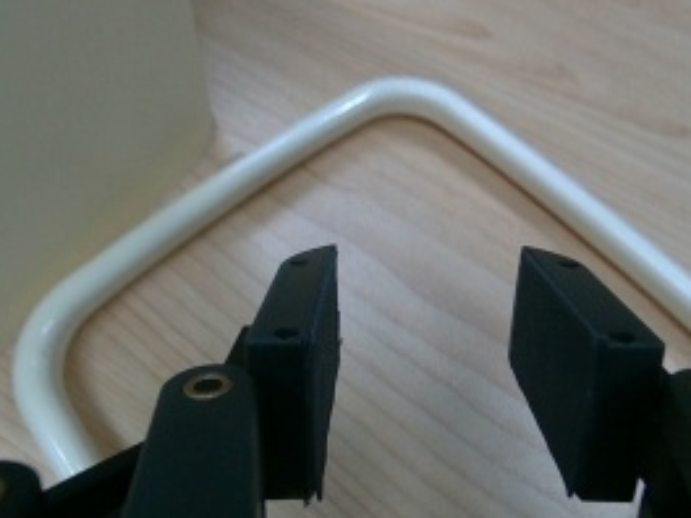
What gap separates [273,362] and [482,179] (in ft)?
0.46

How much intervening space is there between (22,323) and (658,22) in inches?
10.29

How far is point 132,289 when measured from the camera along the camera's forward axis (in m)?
0.17

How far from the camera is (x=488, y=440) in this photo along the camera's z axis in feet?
0.50

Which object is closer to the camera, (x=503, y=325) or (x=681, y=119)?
(x=503, y=325)

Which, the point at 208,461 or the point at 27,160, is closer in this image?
the point at 208,461

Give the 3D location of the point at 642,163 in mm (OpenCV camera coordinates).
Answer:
(106, -34, 198)

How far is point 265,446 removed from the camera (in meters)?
0.07

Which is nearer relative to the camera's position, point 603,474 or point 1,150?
point 603,474

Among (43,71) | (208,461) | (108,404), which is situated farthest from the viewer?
(108,404)

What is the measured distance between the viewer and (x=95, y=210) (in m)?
0.17

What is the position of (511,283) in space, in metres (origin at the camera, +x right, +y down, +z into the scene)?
(0.052, 0.008, 0.175)

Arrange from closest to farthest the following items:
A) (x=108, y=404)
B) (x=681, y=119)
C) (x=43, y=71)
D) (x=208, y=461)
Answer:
1. (x=208, y=461)
2. (x=43, y=71)
3. (x=108, y=404)
4. (x=681, y=119)

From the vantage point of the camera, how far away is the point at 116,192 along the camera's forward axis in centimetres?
17.2

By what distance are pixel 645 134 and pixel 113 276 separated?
0.614 ft

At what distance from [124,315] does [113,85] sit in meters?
0.06

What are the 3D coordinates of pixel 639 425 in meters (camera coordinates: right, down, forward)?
(0.039, 0.022, 0.072)

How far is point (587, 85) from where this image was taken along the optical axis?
21.5cm

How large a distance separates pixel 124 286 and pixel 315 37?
0.397ft

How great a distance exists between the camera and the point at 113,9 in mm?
139

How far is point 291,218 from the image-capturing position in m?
0.18

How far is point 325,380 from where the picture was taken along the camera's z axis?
8.6 centimetres

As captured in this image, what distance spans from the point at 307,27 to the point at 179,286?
0.390 ft
